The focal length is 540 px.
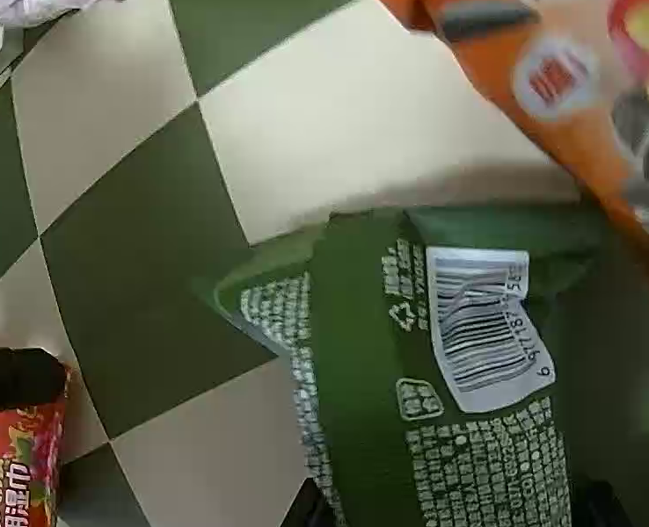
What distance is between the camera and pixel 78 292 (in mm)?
145

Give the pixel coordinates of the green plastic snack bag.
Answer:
(449, 450)

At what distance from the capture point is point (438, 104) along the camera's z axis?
0.341 feet

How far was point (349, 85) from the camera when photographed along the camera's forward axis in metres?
0.112

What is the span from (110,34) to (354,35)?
3.10 inches

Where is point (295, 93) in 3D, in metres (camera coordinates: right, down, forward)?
(-0.008, -0.038, 0.117)

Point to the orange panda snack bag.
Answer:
(645, 107)

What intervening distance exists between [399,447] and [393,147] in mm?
59

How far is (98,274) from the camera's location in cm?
14.1

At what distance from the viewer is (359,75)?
0.111 meters

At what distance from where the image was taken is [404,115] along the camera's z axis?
4.22 inches

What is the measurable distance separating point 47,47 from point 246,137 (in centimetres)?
9.6

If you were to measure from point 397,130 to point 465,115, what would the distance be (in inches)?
0.56

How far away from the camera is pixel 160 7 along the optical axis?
0.440 ft

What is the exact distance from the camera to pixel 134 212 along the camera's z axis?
0.443 feet

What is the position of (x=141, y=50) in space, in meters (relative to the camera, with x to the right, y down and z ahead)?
(-0.053, -0.059, 0.136)
